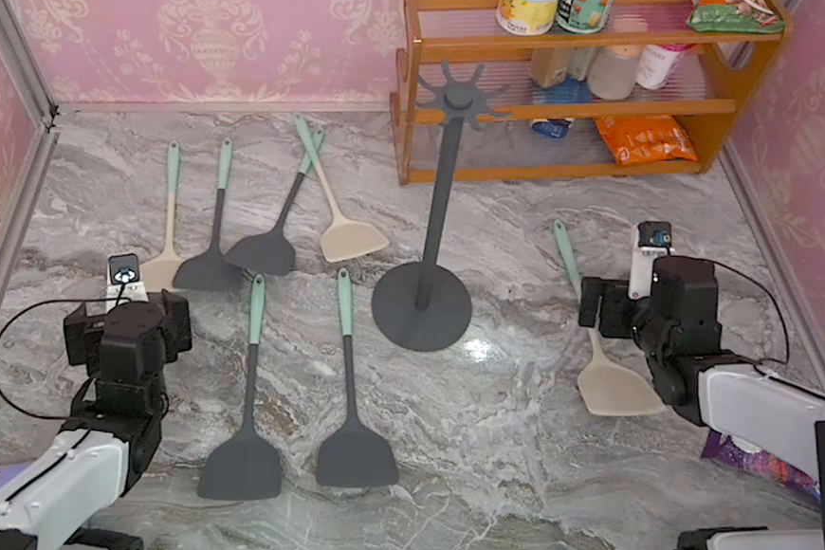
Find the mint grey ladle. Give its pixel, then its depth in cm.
(246, 465), 85.5 cm
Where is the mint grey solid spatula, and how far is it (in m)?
(359, 454), 0.835 m
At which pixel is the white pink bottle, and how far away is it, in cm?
(658, 59), 98.5 cm
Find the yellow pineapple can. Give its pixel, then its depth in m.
(528, 4), 0.876 m
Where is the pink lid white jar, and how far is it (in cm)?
(614, 70), 100.7 cm
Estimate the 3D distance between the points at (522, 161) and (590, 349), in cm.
32.9
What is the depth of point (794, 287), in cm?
106.1
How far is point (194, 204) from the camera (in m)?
1.098
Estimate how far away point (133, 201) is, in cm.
110.2
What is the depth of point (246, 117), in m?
1.216
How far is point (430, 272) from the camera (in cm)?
101.9
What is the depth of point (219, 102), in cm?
125.6
